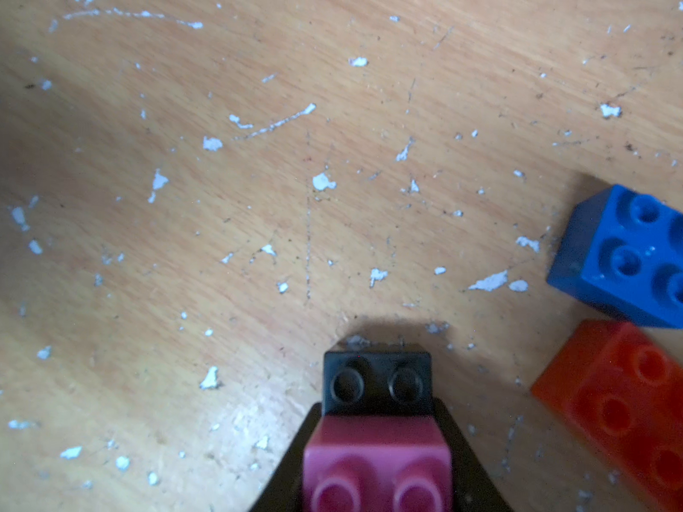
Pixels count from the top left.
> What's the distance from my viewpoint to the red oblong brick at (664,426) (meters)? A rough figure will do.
Maybe 0.07 m.
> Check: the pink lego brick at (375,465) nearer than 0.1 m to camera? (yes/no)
yes
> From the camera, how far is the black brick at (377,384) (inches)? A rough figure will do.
I'd say 3 in.
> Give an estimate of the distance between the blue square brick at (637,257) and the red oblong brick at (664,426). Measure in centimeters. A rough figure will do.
They're about 4 cm apart.
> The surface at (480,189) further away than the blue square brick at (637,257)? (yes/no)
yes
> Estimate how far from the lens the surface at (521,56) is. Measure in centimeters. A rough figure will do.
Estimated at 11 cm.
